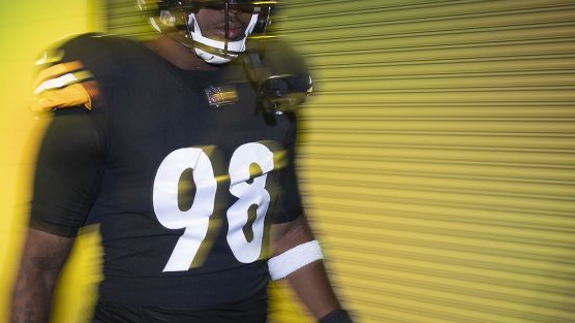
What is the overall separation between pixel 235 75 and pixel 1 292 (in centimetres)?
426

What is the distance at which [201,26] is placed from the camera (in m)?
1.87

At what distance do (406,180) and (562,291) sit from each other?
67cm

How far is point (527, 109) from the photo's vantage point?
312 cm

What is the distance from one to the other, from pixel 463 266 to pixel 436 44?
2.43 feet

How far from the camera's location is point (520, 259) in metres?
3.15

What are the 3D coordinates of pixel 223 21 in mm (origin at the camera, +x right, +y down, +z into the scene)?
(-120, -264, 1873)

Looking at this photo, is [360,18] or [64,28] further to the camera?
[64,28]

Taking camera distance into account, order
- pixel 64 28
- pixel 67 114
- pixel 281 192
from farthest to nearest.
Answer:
pixel 64 28 > pixel 281 192 > pixel 67 114

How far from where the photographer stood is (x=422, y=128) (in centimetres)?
341

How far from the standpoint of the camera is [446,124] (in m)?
3.34

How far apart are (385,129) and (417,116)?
15 cm

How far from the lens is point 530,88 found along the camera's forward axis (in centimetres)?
311

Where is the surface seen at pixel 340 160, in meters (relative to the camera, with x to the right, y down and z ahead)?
(0.19, 0.00, 3.69)

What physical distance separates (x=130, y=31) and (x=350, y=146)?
1.62m

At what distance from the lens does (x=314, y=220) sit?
378 centimetres

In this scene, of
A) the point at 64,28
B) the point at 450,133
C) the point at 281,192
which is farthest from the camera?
the point at 64,28

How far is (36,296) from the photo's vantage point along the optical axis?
1704 mm

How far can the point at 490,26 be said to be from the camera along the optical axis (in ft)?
10.5

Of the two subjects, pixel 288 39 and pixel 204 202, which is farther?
pixel 288 39

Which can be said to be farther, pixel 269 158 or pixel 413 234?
pixel 413 234

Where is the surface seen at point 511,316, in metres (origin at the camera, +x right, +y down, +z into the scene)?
(0.70, 0.49, 3.19)

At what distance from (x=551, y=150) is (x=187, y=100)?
1575 millimetres
